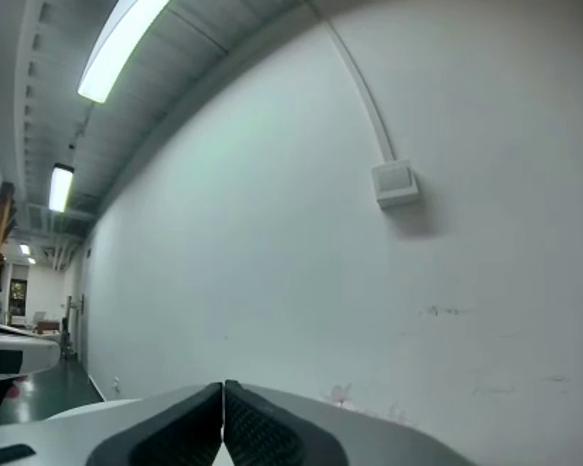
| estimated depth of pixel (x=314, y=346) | 475 mm |
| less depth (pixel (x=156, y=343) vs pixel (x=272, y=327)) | Pixel (x=272, y=327) |
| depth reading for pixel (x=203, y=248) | 783 mm |
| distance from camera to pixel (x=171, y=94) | 1384 mm |
